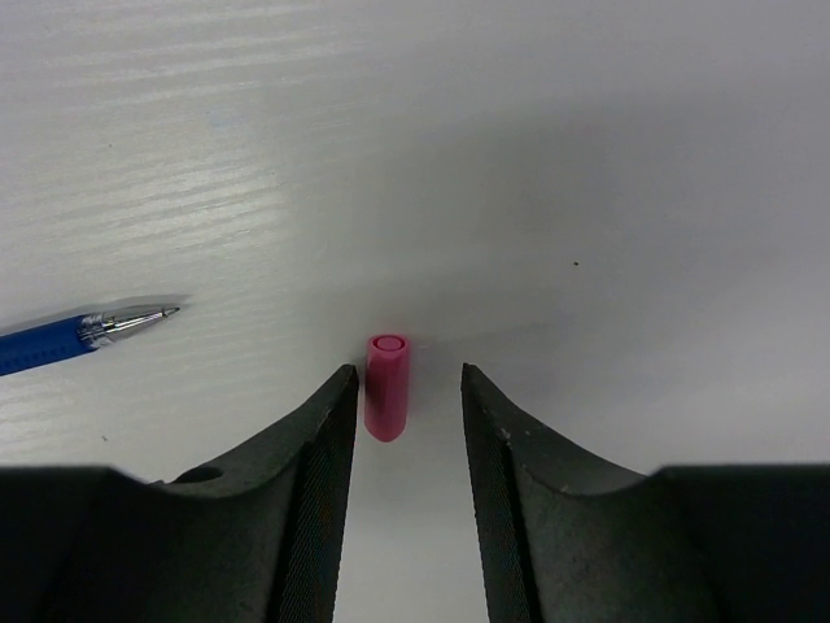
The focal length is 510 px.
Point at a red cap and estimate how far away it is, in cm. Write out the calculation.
Pixel: (387, 386)
Edge pixels: (364, 386), (408, 389)
Apparent span = sqrt((408 - 364)**2 + (389 - 386)**2) = 44 px
Physical span ~ 1.3 cm
Depth = focal length * physical span / apparent span = 510 * 1.3 / 44 = 15.1 cm
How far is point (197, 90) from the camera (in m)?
0.113
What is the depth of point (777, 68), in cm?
12.4
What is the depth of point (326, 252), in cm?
13.3
